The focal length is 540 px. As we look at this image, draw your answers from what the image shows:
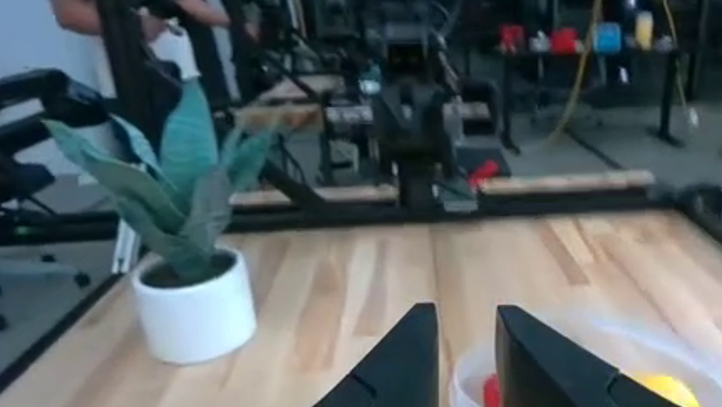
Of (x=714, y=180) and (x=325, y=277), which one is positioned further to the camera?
(x=714, y=180)

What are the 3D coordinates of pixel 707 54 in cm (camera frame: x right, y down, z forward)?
(266.1, -115.3, 393.2)

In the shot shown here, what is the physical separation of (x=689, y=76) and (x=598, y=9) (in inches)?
39.24

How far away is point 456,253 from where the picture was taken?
655 mm

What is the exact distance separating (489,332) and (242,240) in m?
0.392

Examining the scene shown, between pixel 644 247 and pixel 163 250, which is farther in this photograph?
pixel 644 247

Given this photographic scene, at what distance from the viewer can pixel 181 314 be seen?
480 mm

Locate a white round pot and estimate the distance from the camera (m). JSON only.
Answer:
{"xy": [196, 307], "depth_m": 0.481}

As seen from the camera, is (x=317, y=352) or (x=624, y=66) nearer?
(x=317, y=352)

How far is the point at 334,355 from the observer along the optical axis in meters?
0.481

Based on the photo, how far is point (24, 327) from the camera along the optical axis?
2.344 metres

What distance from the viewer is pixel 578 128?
14.639ft

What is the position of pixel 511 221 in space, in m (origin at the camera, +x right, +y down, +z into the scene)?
(0.208, 0.025, 0.732)

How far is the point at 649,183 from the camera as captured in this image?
30.79 inches

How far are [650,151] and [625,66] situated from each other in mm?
857

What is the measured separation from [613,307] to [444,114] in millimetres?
259

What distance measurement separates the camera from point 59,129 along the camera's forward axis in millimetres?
458

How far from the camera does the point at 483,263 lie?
0.624 metres
